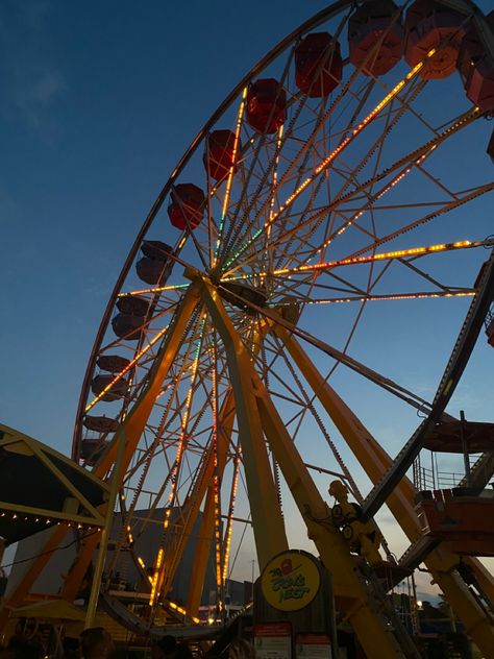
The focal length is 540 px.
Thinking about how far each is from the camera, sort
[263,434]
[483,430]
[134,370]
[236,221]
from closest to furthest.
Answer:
[263,434], [483,430], [236,221], [134,370]

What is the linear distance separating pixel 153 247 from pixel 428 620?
588 inches

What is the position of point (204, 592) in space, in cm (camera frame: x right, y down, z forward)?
(-215, 1340, 2742)

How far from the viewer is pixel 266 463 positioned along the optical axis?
8172mm

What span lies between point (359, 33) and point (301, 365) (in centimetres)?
690

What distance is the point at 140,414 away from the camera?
1109 centimetres

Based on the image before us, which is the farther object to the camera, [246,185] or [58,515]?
[246,185]

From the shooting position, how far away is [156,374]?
11531mm

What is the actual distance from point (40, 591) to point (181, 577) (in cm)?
646

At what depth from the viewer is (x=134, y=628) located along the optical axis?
1120 cm

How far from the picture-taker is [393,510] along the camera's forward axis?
31.8 ft

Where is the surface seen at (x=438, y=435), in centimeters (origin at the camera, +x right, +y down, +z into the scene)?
(381, 211, 1074)

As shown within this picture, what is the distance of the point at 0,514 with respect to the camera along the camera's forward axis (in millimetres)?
7277

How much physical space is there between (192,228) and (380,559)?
9.33m

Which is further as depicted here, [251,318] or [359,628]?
[251,318]

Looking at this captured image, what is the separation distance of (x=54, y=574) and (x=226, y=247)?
19344 mm

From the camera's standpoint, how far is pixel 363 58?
9938 mm

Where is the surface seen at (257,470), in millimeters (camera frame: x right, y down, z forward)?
(162, 2087, 7961)

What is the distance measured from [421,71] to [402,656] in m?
8.71

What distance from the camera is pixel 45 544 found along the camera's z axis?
10.0 metres

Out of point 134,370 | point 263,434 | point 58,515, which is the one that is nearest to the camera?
point 58,515

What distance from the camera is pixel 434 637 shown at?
1117 centimetres

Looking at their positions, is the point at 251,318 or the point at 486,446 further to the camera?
the point at 251,318
